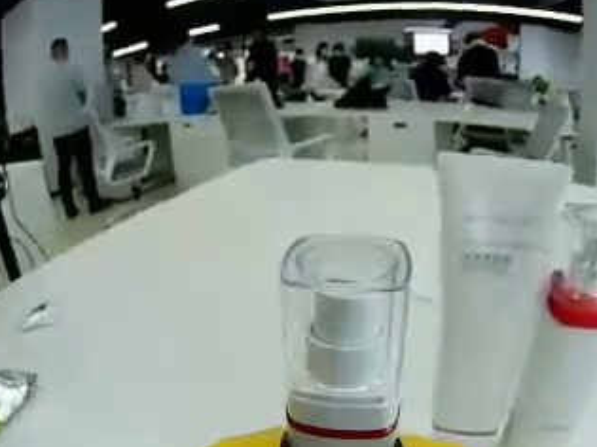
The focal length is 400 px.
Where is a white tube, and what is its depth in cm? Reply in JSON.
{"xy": [503, 203], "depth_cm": 15.7}
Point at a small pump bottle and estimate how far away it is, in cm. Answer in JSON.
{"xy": [342, 283], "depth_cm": 8.5}
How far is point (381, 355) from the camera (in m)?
0.088
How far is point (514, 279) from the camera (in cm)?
16.4
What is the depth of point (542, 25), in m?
3.867
